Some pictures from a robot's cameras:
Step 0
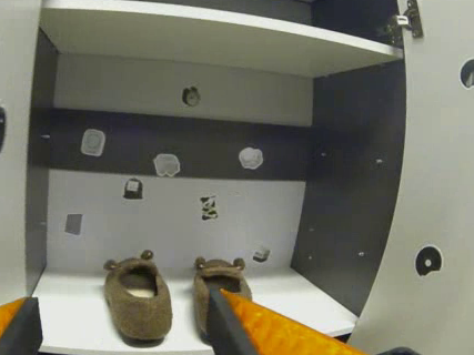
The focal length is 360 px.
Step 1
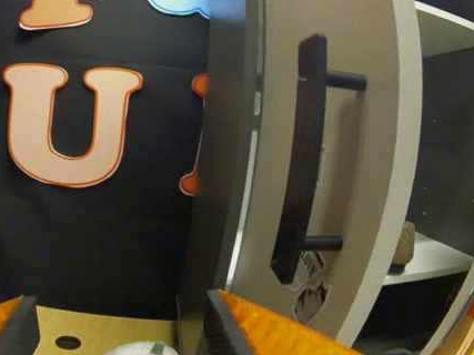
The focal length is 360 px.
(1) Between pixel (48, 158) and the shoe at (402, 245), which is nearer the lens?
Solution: The shoe at (402, 245).
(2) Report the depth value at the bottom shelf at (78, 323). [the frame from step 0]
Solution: 17.0 inches.
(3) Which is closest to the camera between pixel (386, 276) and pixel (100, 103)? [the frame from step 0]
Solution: Pixel (386, 276).
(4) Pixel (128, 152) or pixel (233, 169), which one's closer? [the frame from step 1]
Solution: Pixel (233, 169).
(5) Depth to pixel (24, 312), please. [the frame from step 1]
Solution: 4.7 inches.
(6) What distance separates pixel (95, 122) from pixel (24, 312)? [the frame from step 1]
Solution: 26.7 inches.
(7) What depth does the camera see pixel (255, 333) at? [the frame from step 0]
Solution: 4.9 inches.
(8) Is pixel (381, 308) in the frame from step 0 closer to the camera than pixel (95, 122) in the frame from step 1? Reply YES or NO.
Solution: YES.
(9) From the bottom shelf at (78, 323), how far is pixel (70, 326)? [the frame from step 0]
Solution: 0.6 inches.
